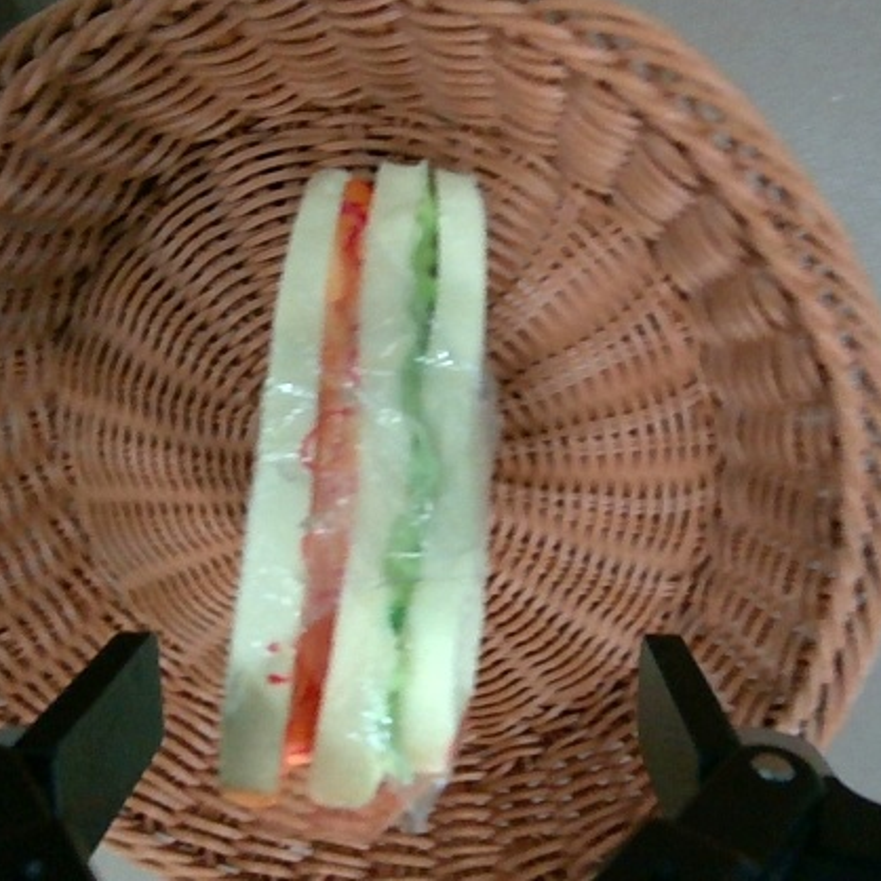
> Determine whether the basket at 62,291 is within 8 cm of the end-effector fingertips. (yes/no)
no
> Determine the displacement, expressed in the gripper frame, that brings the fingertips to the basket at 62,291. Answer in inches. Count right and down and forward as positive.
[-4.5, -2.6, 4.2]
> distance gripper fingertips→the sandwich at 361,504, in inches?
1.2
